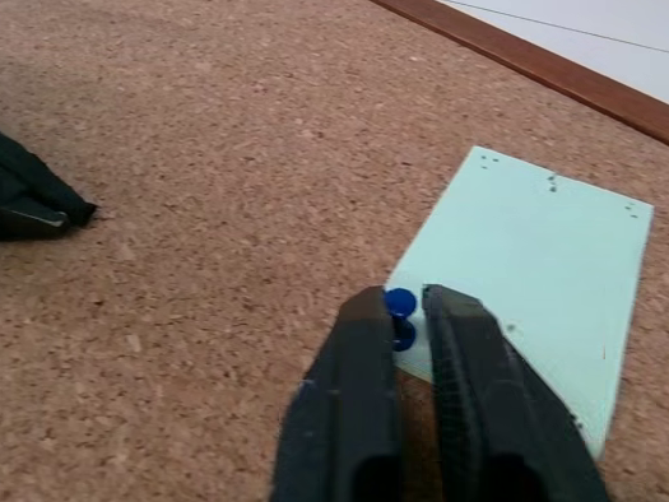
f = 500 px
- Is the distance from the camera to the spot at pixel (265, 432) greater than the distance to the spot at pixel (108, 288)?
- no
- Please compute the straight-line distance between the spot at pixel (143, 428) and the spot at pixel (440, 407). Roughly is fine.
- About 5 centimeters, straight-line.
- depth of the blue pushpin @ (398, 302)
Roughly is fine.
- That's 9 centimeters.
